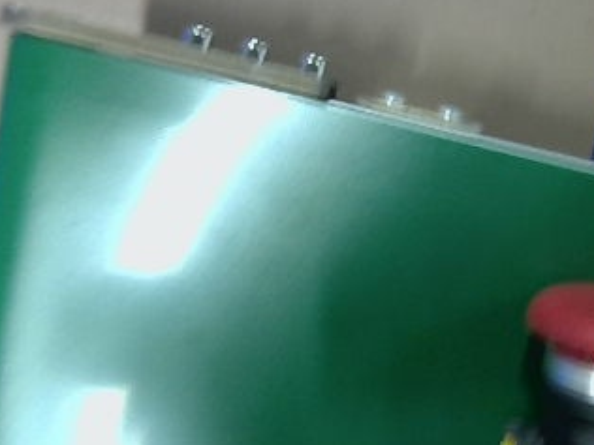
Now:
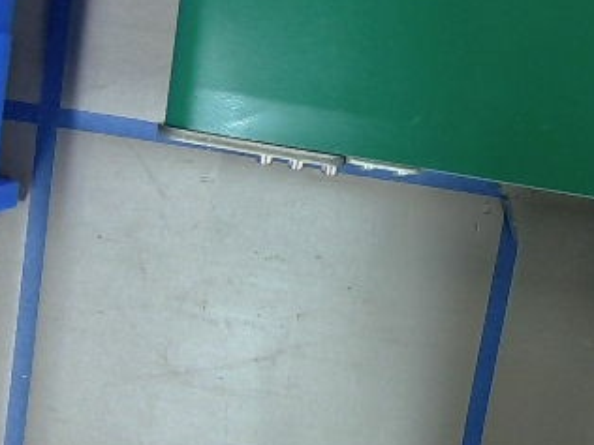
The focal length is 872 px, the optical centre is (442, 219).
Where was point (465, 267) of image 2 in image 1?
out of view
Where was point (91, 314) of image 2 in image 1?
out of view
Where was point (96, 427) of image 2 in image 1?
out of view
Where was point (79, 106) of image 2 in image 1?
out of view
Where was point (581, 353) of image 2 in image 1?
out of view
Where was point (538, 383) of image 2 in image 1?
out of view
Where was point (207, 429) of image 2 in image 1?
out of view
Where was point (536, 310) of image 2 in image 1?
out of view
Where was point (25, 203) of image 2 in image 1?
out of view
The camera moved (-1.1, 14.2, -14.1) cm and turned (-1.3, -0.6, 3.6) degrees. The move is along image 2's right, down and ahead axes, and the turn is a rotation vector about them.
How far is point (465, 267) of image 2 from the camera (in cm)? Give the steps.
Match in image 1: out of view, so can't triangulate
Depth ~ 45.7 cm
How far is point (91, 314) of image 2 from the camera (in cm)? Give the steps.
Match in image 1: out of view, so can't triangulate
Depth ~ 45.7 cm
